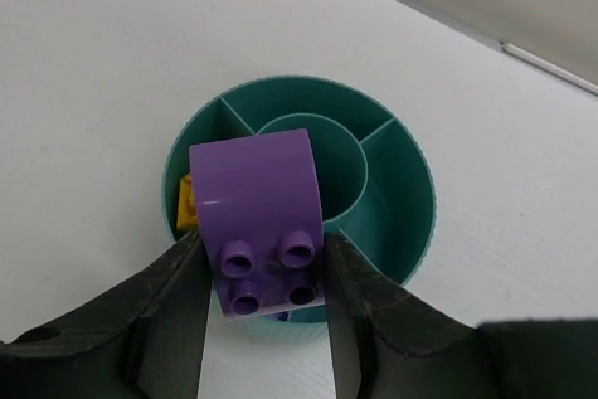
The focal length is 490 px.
1. How distant is the small purple brick from the gripper fingertips?
About 1.1 inches from the small purple brick.
